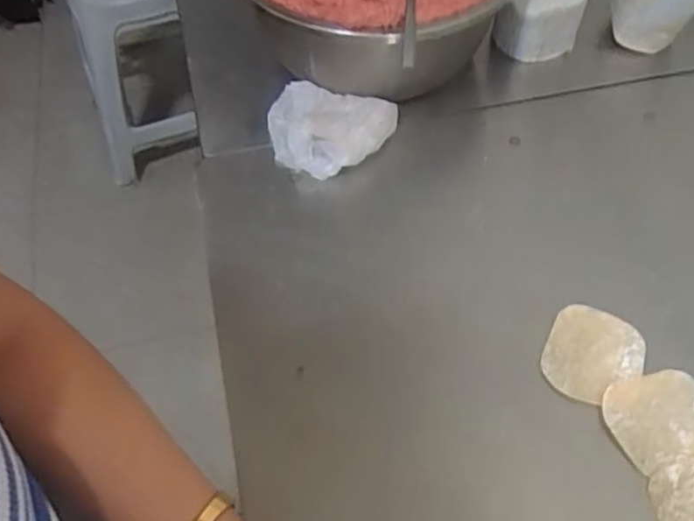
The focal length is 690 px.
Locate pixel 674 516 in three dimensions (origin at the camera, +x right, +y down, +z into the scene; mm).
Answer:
(229, 179, 484)

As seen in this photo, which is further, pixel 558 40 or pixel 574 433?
pixel 558 40

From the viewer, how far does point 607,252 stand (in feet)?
2.024

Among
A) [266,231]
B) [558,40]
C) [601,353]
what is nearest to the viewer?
[601,353]

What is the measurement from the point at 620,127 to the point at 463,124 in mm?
163

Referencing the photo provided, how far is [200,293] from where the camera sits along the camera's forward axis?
160.2 cm

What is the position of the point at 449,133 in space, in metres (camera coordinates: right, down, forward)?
(0.104, -0.128, 0.695)

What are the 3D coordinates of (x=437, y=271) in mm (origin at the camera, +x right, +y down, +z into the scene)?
(79, 9, 603)

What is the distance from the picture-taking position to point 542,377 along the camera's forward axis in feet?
1.784

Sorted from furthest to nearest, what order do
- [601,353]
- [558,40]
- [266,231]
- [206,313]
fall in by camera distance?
[206,313], [558,40], [266,231], [601,353]

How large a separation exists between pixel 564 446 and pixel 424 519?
0.118 m

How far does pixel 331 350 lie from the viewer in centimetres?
56.2

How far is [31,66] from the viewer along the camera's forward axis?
6.938ft

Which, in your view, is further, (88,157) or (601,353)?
(88,157)

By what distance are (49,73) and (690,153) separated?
1804 mm

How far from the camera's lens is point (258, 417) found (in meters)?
0.527

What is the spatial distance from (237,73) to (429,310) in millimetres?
349

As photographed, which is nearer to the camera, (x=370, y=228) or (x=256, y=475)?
(x=256, y=475)

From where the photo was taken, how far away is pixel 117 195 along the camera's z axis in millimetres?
1742

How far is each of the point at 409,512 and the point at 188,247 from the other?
1.229 m

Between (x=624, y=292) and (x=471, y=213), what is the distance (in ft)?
0.488

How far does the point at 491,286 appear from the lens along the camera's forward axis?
0.591 meters

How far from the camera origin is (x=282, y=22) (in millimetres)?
619
